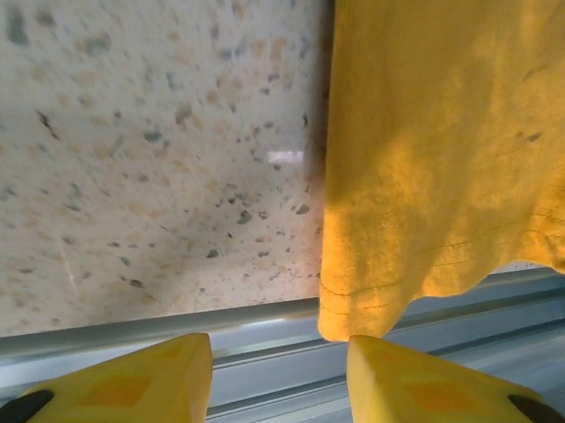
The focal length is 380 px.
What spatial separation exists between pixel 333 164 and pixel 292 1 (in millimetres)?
37

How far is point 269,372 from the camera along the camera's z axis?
134 mm

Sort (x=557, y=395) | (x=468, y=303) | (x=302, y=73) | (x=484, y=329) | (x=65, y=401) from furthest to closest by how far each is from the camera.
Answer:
1. (x=557, y=395)
2. (x=484, y=329)
3. (x=468, y=303)
4. (x=302, y=73)
5. (x=65, y=401)

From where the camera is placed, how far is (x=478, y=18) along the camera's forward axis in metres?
0.091

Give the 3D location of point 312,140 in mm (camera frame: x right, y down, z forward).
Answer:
(7, -17, 92)

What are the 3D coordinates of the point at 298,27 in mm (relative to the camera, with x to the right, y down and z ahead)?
(3, -37, 76)

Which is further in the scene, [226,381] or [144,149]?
[226,381]

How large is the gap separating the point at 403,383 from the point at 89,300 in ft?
0.239

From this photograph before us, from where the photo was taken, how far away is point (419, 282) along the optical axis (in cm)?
13.0

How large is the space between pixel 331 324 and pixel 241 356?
3.2cm

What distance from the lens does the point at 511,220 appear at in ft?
0.448

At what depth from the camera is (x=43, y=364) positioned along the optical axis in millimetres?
94

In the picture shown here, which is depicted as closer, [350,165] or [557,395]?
[350,165]

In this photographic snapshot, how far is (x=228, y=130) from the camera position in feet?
0.267

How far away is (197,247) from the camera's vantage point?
0.095 meters

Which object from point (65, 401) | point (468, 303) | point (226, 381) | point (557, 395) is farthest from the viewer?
point (557, 395)

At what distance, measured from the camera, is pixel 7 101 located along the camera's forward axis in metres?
0.062

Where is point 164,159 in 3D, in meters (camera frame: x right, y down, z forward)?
(-0.025, -0.011, 0.079)

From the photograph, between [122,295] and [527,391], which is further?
[122,295]

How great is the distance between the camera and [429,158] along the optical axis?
10.4 centimetres

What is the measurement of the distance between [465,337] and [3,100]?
20.9 cm

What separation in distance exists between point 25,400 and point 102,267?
32 millimetres

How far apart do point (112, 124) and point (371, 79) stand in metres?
0.056
